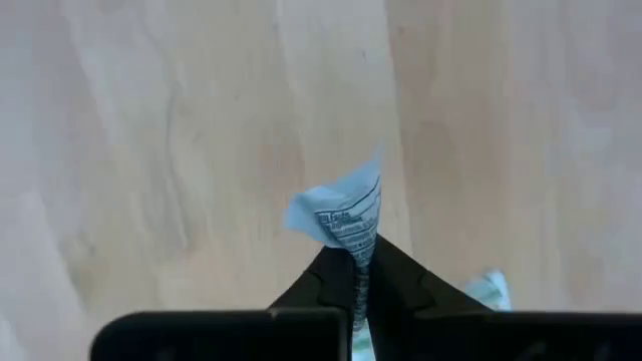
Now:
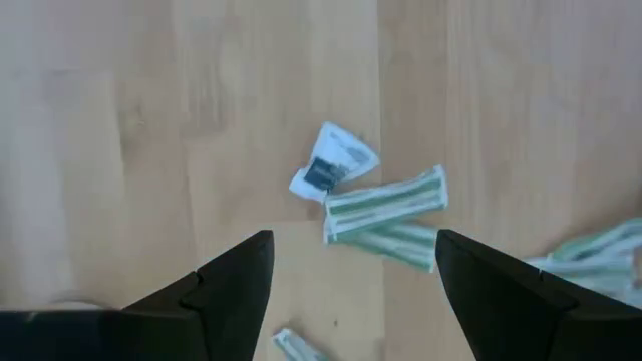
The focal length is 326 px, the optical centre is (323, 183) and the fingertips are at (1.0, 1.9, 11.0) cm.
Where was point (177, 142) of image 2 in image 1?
[140, 270]
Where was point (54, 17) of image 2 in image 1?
out of view
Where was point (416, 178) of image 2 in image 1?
[466, 289]
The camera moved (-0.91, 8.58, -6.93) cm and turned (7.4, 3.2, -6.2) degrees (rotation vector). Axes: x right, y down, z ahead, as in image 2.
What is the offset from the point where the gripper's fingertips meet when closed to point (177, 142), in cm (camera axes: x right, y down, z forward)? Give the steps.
Same point in image 1: (140, 270)
Lens distortion: small
Corrected for the turn = (140, 270) rotated by (-7.4, -3.2, 6.2) degrees = (95, 298)
Disparity in y = 298 - 142 = 156 px
Pixels from centre = 298 - 183 = 115 px
Depth = (focal length * move down - pixels from centre * move ahead) / disparity = (326 * 8.58 - 115 * (-6.93)) / 156 = (2797.08 - (-796.95)) / 156 = 3594.03 / 156 = 23.0 cm
Right of the camera ≈ -10.5 cm
Down from the camera ≈ -2.9 cm
From the fingertips = (right, down, depth) - fingertips = (-10.5, -2.9, 23.0) - (1.0, 1.9, 11.0) = (-11.5, -4.8, 12.0) cm
Would closing now pinch that exact spot? no
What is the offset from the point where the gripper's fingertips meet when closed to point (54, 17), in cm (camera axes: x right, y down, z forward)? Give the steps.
Same point in image 1: out of view, so can't triangulate
Estimated depth ≈ 22.1 cm
Right of the camera ≈ -18.5 cm
Down from the camera ≈ -11.4 cm
From the fingertips = (right, down, depth) - fingertips = (-18.5, -11.4, 22.1) - (1.0, 1.9, 11.0) = (-19.5, -13.3, 11.1) cm
Would closing now pinch that exact spot? no
